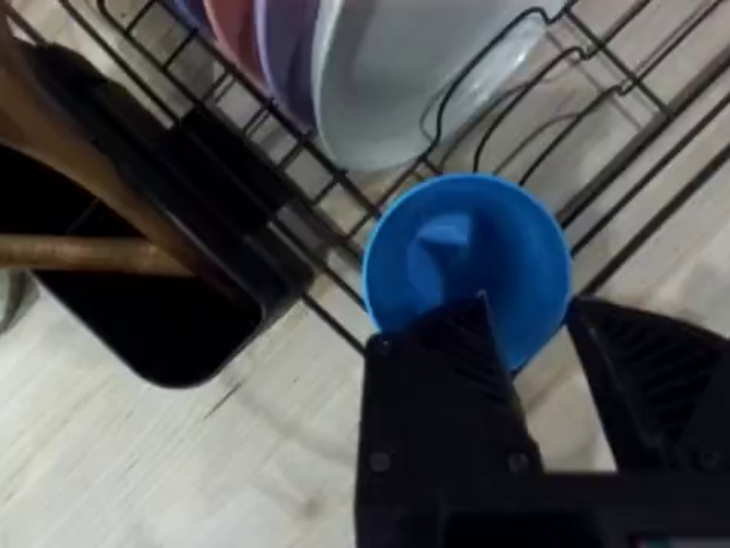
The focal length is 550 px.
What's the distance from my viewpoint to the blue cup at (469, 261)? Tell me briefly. 29 centimeters or so.
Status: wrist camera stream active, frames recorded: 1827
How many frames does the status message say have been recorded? The status message says 1827 frames have been recorded.
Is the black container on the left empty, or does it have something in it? It has something in it, including a wooden handle.
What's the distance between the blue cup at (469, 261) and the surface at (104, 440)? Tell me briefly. Just about 25 centimeters.
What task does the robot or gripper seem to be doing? It seems to be placing a cup on a dish rack or picking it up from there.
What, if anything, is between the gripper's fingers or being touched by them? The gripper has a blue cup at its fingers.
